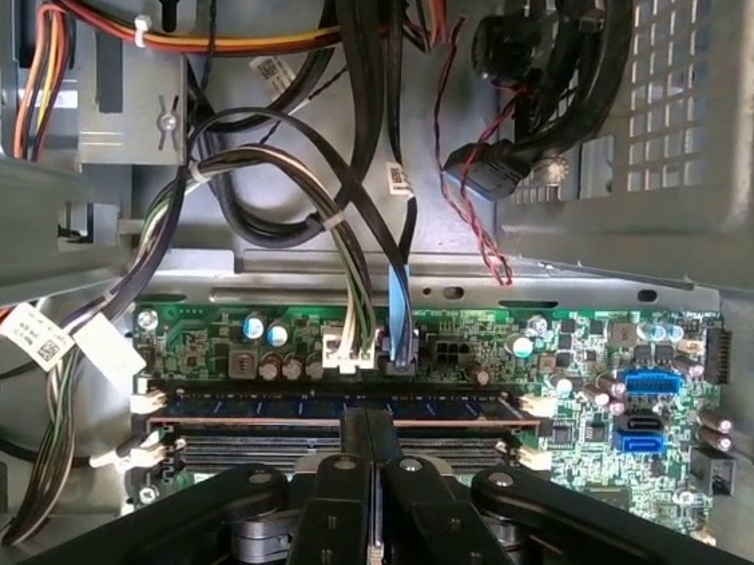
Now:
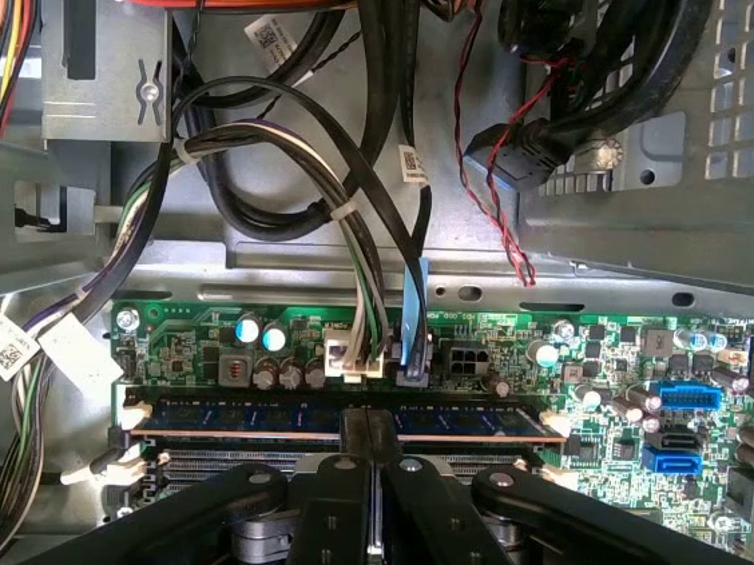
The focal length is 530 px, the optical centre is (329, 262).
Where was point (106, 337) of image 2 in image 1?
[128, 335]
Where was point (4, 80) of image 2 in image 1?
[41, 111]
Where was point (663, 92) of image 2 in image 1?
[596, 120]
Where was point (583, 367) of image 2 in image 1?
[556, 358]
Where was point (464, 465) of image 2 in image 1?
[451, 448]
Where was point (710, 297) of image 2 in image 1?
[671, 293]
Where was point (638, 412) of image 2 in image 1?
[605, 396]
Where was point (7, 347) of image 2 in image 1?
[46, 343]
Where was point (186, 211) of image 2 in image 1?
[199, 223]
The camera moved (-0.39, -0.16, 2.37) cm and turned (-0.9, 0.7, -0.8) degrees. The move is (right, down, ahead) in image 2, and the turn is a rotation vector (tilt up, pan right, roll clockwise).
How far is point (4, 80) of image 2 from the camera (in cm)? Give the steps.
Match in image 1: (41, 111)
Lens distortion: small
Corrected for the turn = (41, 111) rotated by (0.9, -0.7, 0.8) degrees = (33, 97)
Parallax in x = 33 - 4 = 29 px
Pixels from centre = 33 - 329 = -296 px
Depth = (focal length · move right - pixels from centre · move ahead) / parallax = (530 · (-0.39) - (-296) · 2.37) / 29 = (-206.7 - (-701.52)) / 29 = 494.82 / 29 = 17.1 cm
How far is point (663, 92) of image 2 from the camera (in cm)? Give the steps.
Match in image 1: (596, 120)
Lens distortion: small
Corrected for the turn = (596, 120) rotated by (0.9, -0.7, 0.8) degrees = (591, 116)
Parallax in x = 591 - 663 = -72 px
Pixels from centre = 591 - 329 = 262 px
Depth = (focal length · move right - pixels from centre · move ahead) / parallax = (530 · (-0.39) - 262 · 2.37) / (-72) = (-206.7 - 620.94) / (-72) = -827.64 / (-72) = 11.5 cm
